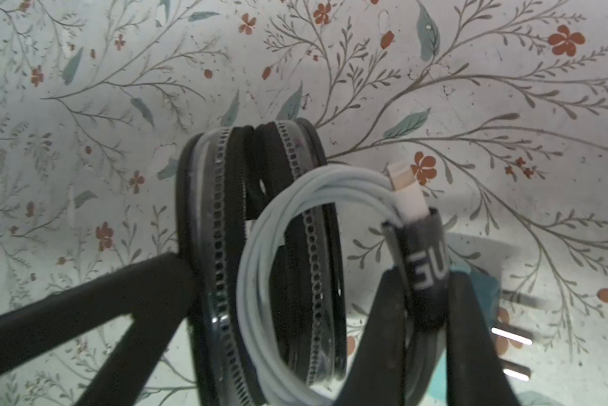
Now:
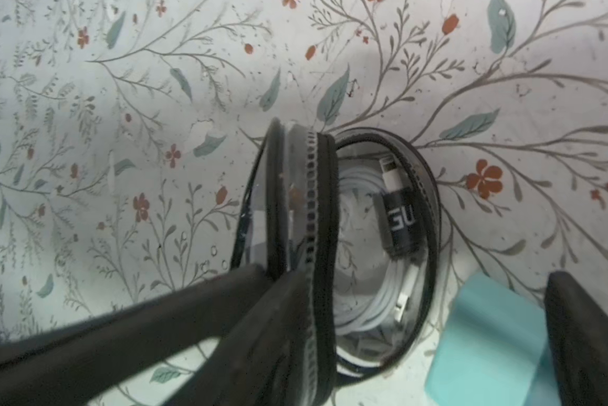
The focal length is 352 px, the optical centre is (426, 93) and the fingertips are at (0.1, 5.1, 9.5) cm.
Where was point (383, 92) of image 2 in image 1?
[332, 103]
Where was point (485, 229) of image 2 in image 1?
[425, 210]
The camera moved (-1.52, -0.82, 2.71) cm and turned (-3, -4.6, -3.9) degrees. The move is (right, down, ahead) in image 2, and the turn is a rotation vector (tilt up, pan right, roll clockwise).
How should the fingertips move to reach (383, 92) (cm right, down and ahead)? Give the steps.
Match in image 1: (332, 103)
Lens distortion: small
Without the rotation = (332, 103) rotated by (3, 4.6, 3.9) degrees = (362, 79)
Disparity in x = 362 - 383 = -21 px
Pixels from centre = 362 - 426 = -64 px
Depth = (focal length * move right - pixels from centre * move ahead) / disparity = (352 * (-1.52) - (-64) * 2.71) / (-21) = (-535.04 - (-173.44)) / (-21) = -361.6 / (-21) = 17.2 cm
Right of the camera = (x - centre x) * depth / focal length = (383 - 426) * 17.2 / 352 = -2.1 cm
Down from the camera = (y - centre y) * depth / focal length = (92 - 93) * 17.2 / 352 = 0.0 cm
From the fingertips = (right, down, depth) - fingertips = (-2.1, 0.0, 17.2) - (0.1, 5.1, 9.5) = (-2.2, -5.1, 7.7) cm
Would closing now pinch that exact spot? no
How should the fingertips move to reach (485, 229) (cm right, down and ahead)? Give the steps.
Match in image 1: (425, 210)
Lens distortion: small
Without the rotation = (425, 210) rotated by (3, 4.6, 3.9) degrees = (446, 191)
Disparity in x = 446 - 485 = -39 px
Pixels from centre = 446 - 426 = 20 px
Depth = (focal length * move right - pixels from centre * move ahead) / disparity = (352 * (-1.52) - 20 * 2.71) / (-39) = (-535.04 - 54.2) / (-39) = -589.24 / (-39) = 15.1 cm
Right of the camera ~ 2.5 cm
Down from the camera ~ 5.4 cm
From the fingertips = (right, down, depth) - fingertips = (2.5, 5.4, 15.1) - (0.1, 5.1, 9.5) = (2.4, 0.3, 5.6) cm
Would closing now pinch that exact spot? no
